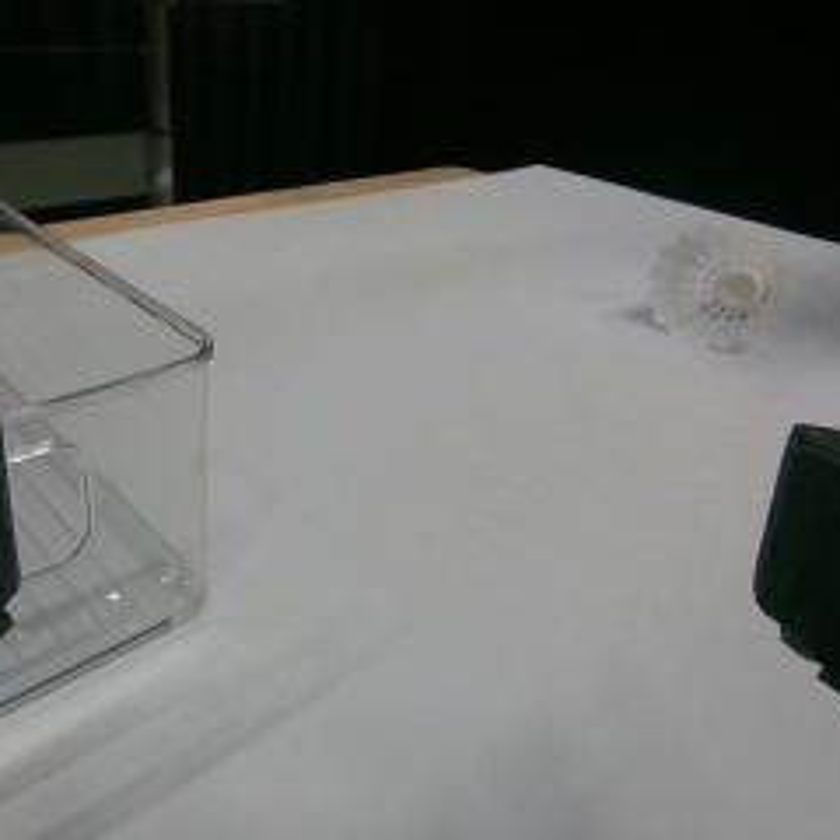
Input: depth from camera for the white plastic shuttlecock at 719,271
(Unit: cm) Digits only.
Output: 39
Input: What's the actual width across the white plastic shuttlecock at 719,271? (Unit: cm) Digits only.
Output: 6
